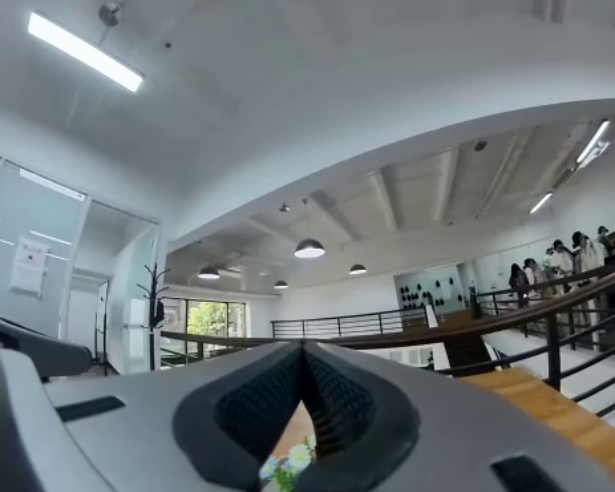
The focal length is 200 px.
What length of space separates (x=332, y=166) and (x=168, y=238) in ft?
7.900

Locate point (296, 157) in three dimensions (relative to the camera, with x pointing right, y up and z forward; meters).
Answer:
(-0.094, 0.785, 1.702)

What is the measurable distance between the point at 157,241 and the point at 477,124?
139.76 inches

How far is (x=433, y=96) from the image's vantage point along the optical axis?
118.8 centimetres

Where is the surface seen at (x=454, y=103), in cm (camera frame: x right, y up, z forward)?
(107.8, 104.8, 109.3)

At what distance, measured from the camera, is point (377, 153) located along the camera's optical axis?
4.511ft

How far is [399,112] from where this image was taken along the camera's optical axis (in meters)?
1.307

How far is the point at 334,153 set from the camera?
4.945 ft

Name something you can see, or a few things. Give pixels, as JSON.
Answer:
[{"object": "blooms", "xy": [295, 462]}]

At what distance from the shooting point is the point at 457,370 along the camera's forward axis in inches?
32.59

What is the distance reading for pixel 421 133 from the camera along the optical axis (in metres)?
1.181

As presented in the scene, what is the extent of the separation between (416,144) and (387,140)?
0.221 m

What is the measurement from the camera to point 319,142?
1.616 metres

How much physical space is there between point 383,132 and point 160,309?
2805 mm

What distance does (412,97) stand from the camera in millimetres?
1278
